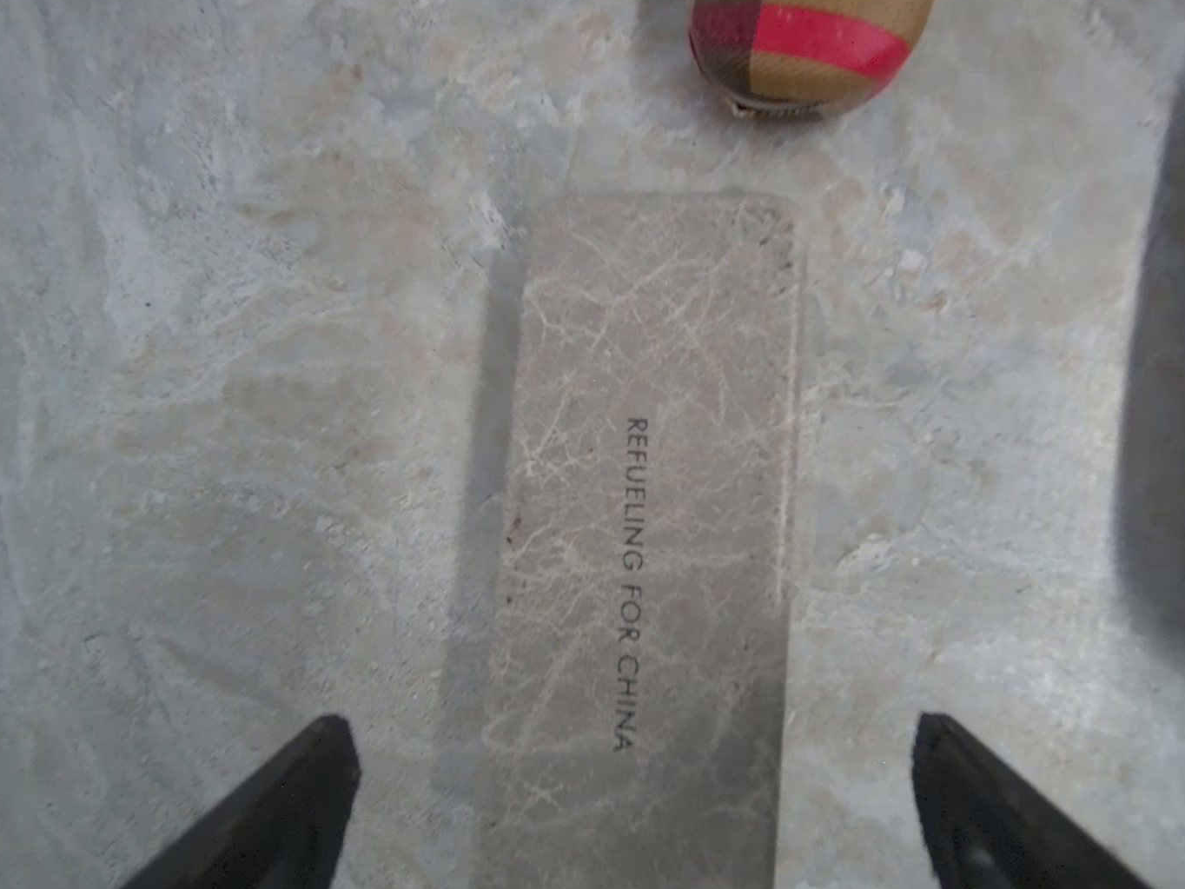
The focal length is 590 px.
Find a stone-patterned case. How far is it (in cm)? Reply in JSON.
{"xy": [656, 464], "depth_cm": 12.9}
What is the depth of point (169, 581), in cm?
18.4
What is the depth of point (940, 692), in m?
0.146
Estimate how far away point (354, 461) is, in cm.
17.7
